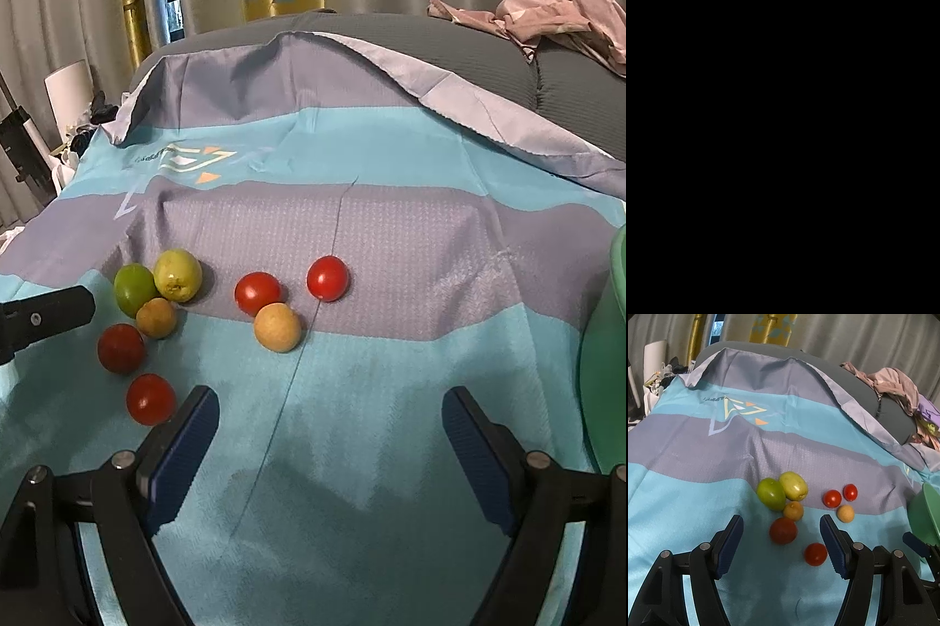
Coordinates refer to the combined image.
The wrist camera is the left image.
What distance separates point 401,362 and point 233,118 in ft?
1.716

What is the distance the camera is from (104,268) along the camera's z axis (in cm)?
22.7

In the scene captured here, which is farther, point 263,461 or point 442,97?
point 442,97

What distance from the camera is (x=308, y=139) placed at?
1.364 ft

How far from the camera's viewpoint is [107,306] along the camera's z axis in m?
0.218

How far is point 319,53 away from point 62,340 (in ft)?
1.655

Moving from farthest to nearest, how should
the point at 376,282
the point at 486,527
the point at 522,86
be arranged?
1. the point at 522,86
2. the point at 376,282
3. the point at 486,527

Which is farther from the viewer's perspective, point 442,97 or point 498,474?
point 442,97

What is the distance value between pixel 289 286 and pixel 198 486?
0.461 ft

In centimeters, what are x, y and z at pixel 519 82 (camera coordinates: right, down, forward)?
(31.6, -36.1, 36.3)

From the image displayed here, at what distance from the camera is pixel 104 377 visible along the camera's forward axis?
18.7cm

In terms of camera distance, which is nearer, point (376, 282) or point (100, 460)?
point (100, 460)

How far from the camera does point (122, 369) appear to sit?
0.183 meters

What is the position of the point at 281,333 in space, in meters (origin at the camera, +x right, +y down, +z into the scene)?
(-0.017, 0.011, 0.184)

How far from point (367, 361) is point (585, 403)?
12.3 centimetres

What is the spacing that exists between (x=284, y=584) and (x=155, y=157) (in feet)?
1.749

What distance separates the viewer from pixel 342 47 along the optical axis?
1.278 ft

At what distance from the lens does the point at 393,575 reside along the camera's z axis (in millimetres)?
100

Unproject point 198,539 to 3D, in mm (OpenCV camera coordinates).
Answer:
(-53, 100, 120)

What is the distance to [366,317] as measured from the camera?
8.08 inches

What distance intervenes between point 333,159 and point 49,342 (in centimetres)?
33.6

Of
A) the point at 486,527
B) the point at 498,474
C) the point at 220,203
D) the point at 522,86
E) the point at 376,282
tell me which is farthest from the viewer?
the point at 522,86

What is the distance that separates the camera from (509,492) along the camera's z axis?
60 millimetres
